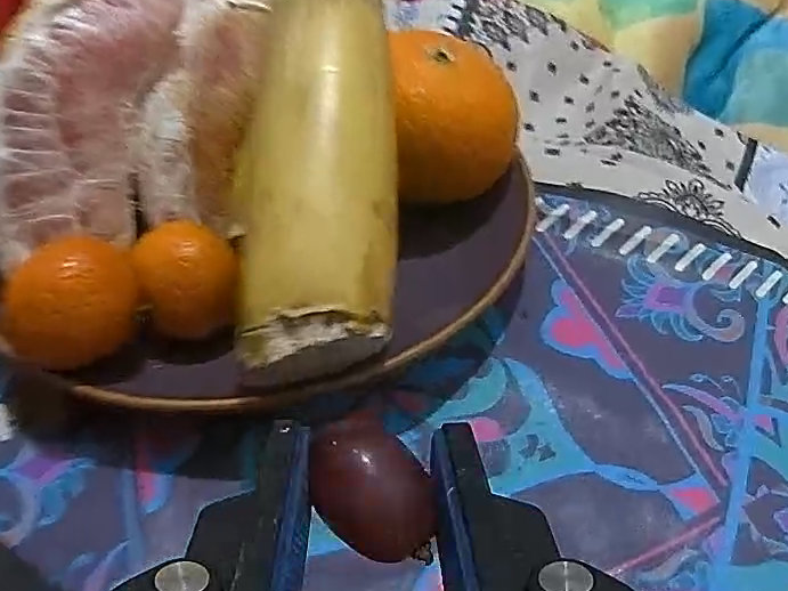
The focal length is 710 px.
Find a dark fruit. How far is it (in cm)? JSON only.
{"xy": [373, 491], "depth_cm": 11.2}
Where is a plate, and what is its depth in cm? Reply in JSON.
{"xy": [476, 251], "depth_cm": 21.4}
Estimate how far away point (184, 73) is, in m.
0.212
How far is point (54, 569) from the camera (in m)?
0.152
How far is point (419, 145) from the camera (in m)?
0.208
